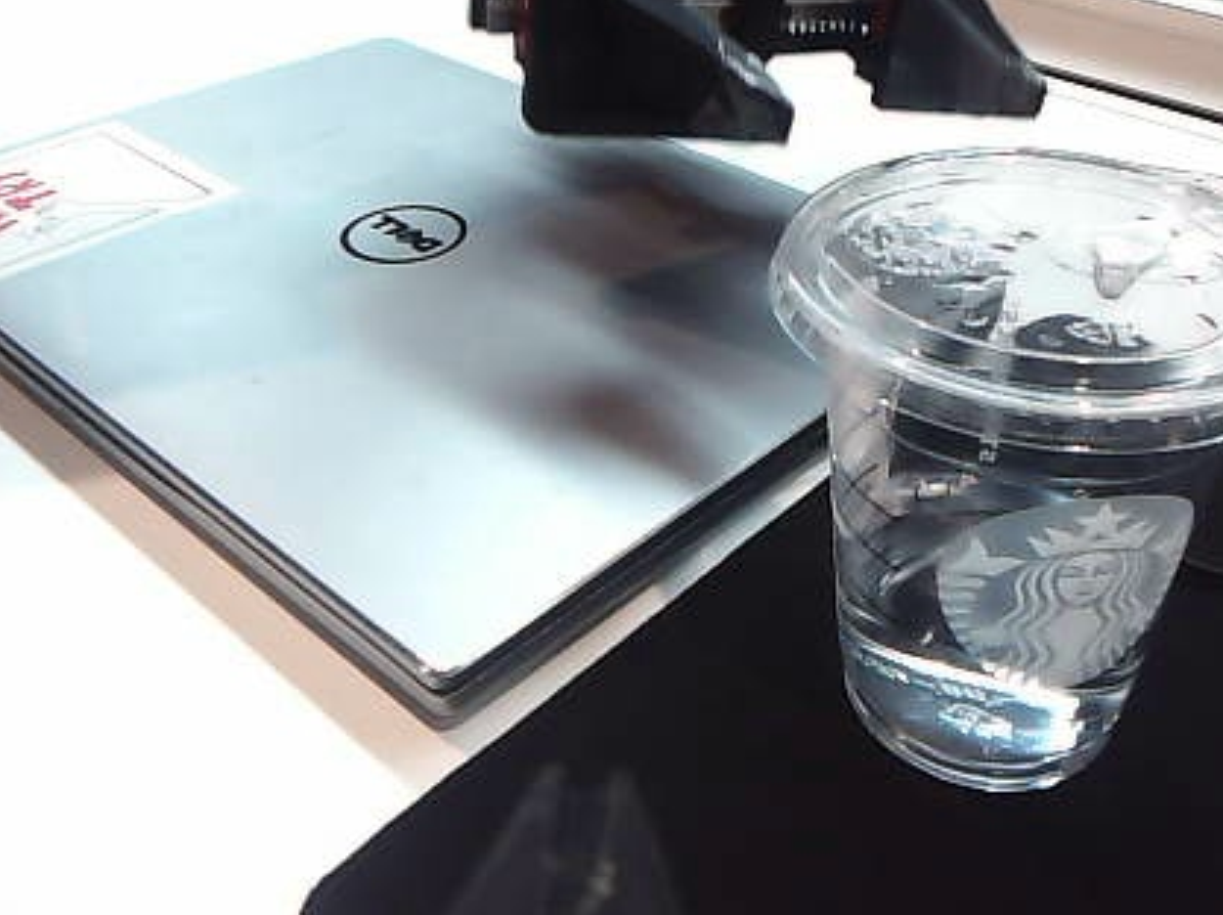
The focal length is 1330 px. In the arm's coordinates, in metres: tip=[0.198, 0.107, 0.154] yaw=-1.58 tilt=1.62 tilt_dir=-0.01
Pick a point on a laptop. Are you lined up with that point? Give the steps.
Laptop: pixel (350, 373)
Where the gripper would land if lowered vertically: below the image
Error right in the image ≈ -0.090 m
Error up in the image ≈ 0.243 m
Image right, in the arm's axes = (cos(yaw), sin(yaw)) = (cos(-1.58), sin(-1.58)) = (-0.009, -1.000)
Image up, in the arm's axes = (-sin(yaw), cos(yaw)) = (1.000, -0.009)
Move = error right * image right + error up * image up = -0.090 * (-0.009, -1.000) + 0.243 * (1.000, -0.009) = (0.244, 0.088) m
Goal = tip + move = (0.198, 0.107) + (0.244, 0.088) = (0.442, 0.195) m
Distance to move = sqrt(0.244^2 + 0.088^2) = 0.259 m
Lined up (within 0.02 m)? 0.259 >= 0.02, so no
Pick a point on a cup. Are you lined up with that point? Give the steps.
Cup: pixel (1036, 461)
Where the gripper would land if lowered vertically: below the image
Error right in the image ≈ 0.061 m
Error up in the image ≈ 0.113 m
Image right, in the arm's axes = (cos(yaw), sin(yaw)) = (cos(-1.58), sin(-1.58)) = (-0.009, -1.000)
Image up, in the arm's axes = (-sin(yaw), cos(yaw)) = (1.000, -0.009)
Move = error right * image right + error up * image up = 0.061 * (-0.009, -1.000) + 0.113 * (1.000, -0.009) = (0.112, -0.062) m
Goal = tip + move = (0.198, 0.107) + (0.112, -0.062) = (0.310, 0.045) m
Distance to move = sqrt(0.112^2 + (-0.062)^2) = 0.128 m
Lined up (within 0.02 m)? 0.128 >= 0.02, so no
